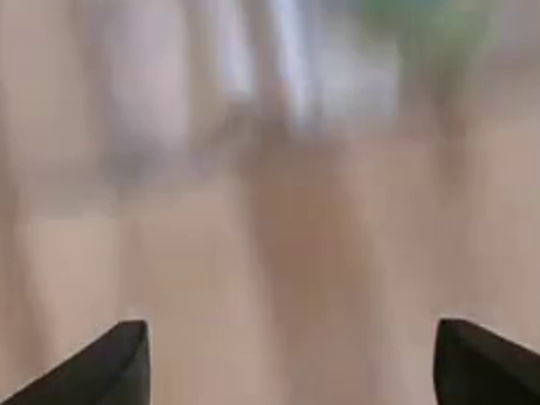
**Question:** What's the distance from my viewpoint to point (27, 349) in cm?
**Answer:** roughly 28.1 cm

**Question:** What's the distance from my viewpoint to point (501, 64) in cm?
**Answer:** roughly 25.8 cm

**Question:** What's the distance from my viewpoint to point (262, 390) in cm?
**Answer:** roughly 27.0 cm

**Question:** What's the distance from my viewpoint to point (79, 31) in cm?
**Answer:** roughly 27.5 cm

